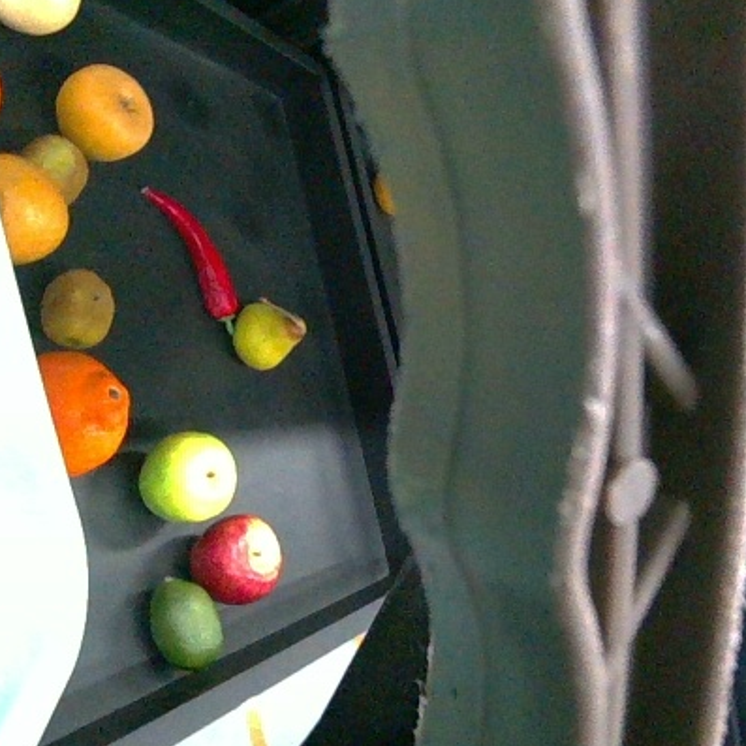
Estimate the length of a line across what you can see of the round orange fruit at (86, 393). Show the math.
True size ≈ 8.3 cm
Edges: (75, 352), (105, 460)
Size in pixels = √((105 - 75)² + (460 - 352)²) = 112 px
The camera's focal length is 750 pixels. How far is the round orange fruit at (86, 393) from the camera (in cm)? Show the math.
Distance = focal length · true size / size in pixels = 750 · 8.3 / 112 = 55.6 cm
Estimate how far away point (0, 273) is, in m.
0.201
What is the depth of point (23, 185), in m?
0.530
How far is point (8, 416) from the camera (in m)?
0.216
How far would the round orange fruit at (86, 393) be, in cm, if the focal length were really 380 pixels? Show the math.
Distance = focal length · true size / size in pixels = 380 · 8.3 / 112 = 28.2 cm
